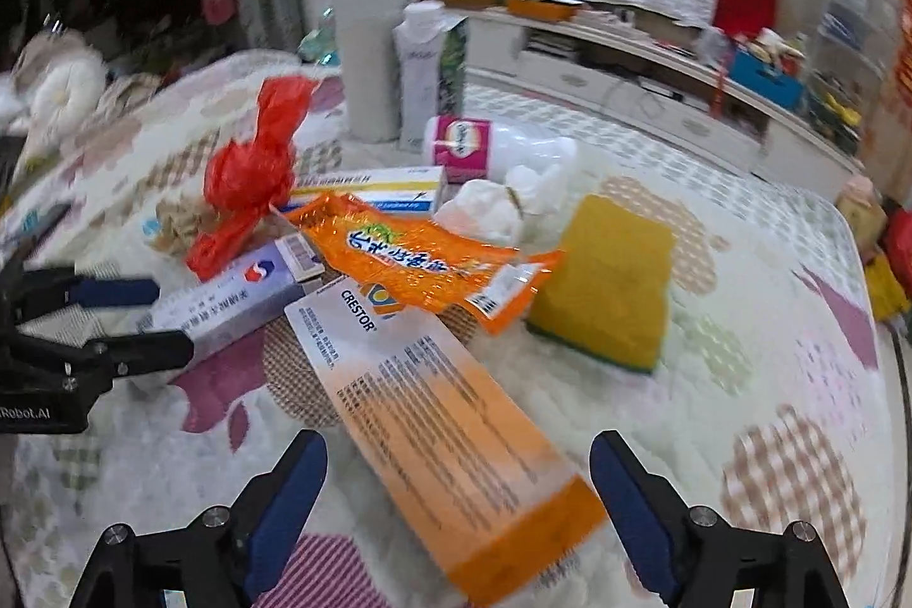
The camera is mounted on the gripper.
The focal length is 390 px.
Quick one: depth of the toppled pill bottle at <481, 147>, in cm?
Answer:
24.2
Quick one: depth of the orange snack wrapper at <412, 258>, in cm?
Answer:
17.0
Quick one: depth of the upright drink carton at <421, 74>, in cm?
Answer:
24.6
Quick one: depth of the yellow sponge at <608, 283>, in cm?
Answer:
16.9
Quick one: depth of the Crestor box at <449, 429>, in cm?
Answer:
13.4
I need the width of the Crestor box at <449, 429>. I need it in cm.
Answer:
5.5
